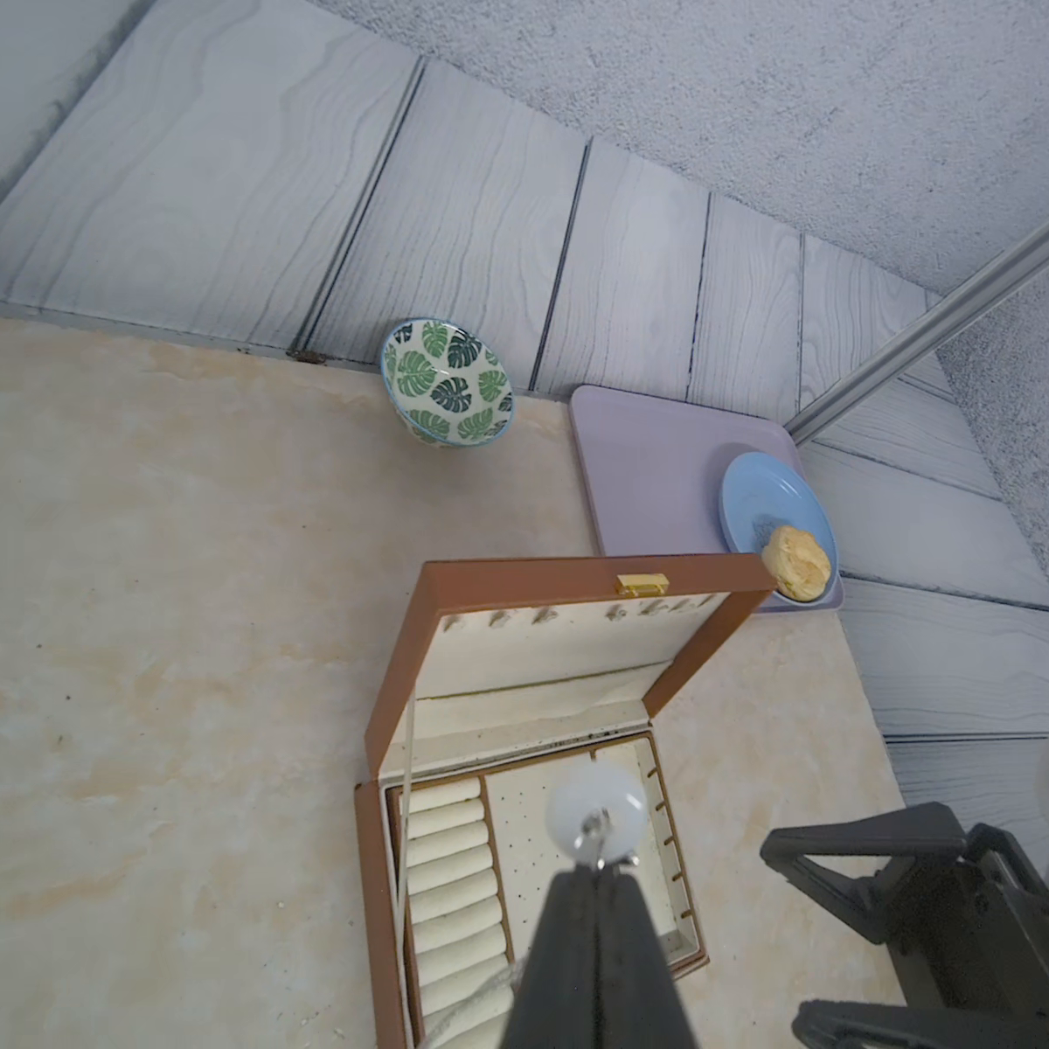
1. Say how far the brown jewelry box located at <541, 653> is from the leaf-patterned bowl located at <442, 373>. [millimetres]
The vector from the brown jewelry box located at <541, 653> to the leaf-patterned bowl located at <442, 373> has a length of 305 millimetres.
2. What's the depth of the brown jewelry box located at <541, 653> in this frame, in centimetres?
The brown jewelry box located at <541, 653> appears at a camera distance of 37.1 centimetres.
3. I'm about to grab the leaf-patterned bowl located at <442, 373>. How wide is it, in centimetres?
The estimated width of the leaf-patterned bowl located at <442, 373> is 11.0 centimetres.
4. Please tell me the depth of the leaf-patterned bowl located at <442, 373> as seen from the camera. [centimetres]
In camera coordinates, the leaf-patterned bowl located at <442, 373> has a depth of 55.6 centimetres.
